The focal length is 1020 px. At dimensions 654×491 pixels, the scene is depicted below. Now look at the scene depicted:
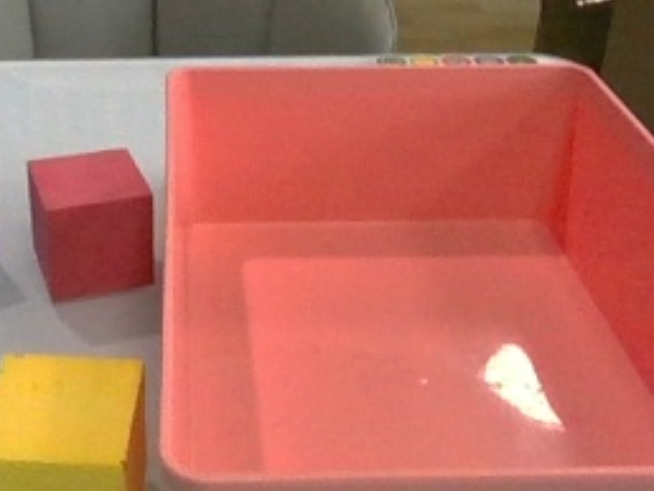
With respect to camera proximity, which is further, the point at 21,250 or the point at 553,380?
the point at 21,250

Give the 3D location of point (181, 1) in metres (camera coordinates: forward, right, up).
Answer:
(1.041, -0.151, 0.255)

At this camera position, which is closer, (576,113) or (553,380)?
(553,380)

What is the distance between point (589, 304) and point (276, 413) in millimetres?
197

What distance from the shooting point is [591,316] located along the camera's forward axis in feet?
1.896

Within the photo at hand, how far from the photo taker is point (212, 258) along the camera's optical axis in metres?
0.598

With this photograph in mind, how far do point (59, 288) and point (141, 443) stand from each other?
0.168 m

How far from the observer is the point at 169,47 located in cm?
105.5

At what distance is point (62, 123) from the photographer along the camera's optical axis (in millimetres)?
749

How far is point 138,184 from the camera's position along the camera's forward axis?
21.57 inches

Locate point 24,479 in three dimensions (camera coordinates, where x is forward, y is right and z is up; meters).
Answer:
(0.369, -0.113, -0.088)

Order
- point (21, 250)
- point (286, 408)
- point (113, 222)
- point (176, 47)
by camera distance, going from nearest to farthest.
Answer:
1. point (286, 408)
2. point (113, 222)
3. point (21, 250)
4. point (176, 47)

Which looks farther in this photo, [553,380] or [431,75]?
[431,75]

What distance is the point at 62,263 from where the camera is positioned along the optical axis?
54.0 cm

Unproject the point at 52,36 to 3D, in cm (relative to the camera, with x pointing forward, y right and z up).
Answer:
(102.1, -28.6, 21.8)

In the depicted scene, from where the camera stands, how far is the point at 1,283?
56.6 centimetres

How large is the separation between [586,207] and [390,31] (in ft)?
1.334

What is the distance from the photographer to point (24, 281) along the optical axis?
570mm

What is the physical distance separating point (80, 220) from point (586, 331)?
27.3 centimetres

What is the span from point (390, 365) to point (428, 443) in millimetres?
56

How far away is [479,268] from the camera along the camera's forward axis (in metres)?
0.609

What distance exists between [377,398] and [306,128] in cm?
17.6

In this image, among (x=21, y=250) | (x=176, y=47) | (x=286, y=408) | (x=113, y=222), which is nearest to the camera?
(x=286, y=408)
